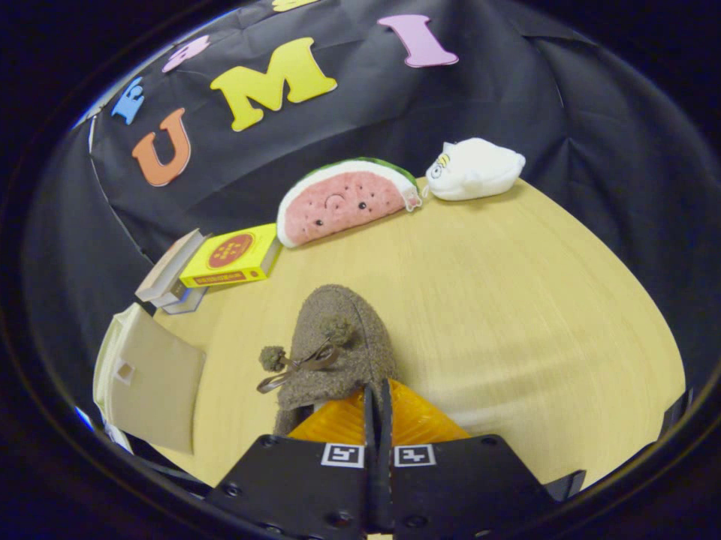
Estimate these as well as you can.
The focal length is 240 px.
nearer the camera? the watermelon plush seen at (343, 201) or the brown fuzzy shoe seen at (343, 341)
brown fuzzy shoe
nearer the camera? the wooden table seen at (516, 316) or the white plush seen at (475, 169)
wooden table
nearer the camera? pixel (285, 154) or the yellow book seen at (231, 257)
yellow book seen at (231, 257)
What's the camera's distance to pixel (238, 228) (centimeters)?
81.2
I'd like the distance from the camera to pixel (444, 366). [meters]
0.228
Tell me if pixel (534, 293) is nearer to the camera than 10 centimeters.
no
